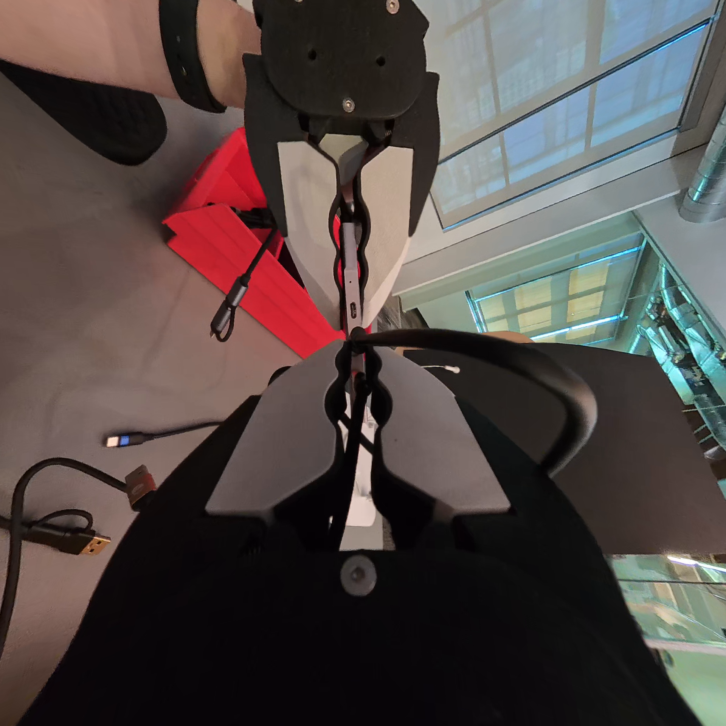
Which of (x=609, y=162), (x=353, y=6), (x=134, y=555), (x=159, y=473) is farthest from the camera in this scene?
(x=609, y=162)

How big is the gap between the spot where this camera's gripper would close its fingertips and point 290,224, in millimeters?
70

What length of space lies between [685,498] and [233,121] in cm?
84.8

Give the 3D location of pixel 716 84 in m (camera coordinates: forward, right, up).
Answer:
(2.290, 2.660, 2.094)

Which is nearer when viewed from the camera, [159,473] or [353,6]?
[353,6]

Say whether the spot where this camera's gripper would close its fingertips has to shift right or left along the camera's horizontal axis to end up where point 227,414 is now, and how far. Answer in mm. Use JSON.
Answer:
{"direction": "left", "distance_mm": 152}

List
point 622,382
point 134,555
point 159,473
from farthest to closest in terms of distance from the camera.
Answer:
point 622,382, point 159,473, point 134,555

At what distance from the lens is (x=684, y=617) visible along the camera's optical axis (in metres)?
3.75

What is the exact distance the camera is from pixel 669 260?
2517 mm

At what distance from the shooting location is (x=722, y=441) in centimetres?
310.5

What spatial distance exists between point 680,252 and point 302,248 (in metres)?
3.63

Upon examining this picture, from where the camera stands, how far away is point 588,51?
2.20 meters

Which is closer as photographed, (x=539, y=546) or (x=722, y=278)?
(x=539, y=546)

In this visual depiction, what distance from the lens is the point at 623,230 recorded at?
296.2 centimetres

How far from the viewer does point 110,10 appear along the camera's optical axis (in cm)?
17.0

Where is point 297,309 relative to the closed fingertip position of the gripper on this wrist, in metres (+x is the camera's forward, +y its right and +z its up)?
(0.241, -0.082, 0.062)

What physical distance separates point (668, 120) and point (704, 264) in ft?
4.20

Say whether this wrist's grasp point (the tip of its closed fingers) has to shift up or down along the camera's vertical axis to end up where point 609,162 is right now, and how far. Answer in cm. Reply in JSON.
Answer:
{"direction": "up", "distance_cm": 181.2}

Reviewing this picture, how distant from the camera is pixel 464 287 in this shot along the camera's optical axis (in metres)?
3.60

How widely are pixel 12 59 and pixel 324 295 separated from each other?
24.3 centimetres

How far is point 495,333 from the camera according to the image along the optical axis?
1.671ft

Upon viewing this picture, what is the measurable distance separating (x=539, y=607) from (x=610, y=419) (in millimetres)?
516

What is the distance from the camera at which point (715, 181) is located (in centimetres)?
224.1

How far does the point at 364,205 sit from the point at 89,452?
265 millimetres

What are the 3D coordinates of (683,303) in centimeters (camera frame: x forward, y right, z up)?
(298.7, 314.3, 58.0)

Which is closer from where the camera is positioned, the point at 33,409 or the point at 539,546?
the point at 539,546

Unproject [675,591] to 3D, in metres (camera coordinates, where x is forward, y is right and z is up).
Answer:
(4.013, 4.112, -3.016)
